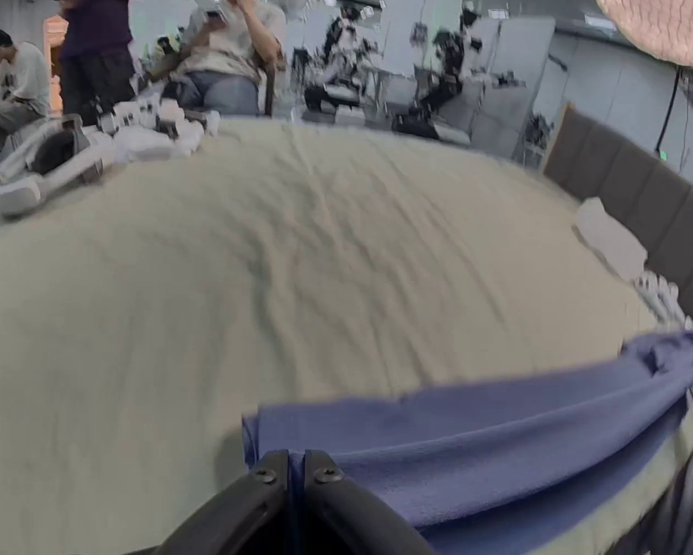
Q1. Is the spot at <170, 347> farther from the camera than the spot at <339, 518>, or is it the other way around?
A1. the spot at <170, 347>

Q2. If you measured straight from the spot at <170, 347> to the spot at <239, 472> with a ruler, what would you get? Answer in cm.
A2. 10.9 centimeters

Q3. Checking: how far is the spot at <128, 538> from my camera right now? Answer in cm.
A3. 9.6 centimeters

Q4. Checking: how far is the spot at <100, 469> from my camera right now? Answer in cm.
A4. 11.9 centimeters

Q5. How far is the spot at <239, 472> from where the picture was taken? Answer in cm.
A5. 14.7 centimeters

Q6. Figure out whether the spot at <320, 178> or the spot at <510, 378> is nearer the camera.
A6. the spot at <510, 378>

Q7. Distance of the spot at <100, 469> relative to the spot at <339, 518>? Answer in cm.
A7. 16.1 centimeters

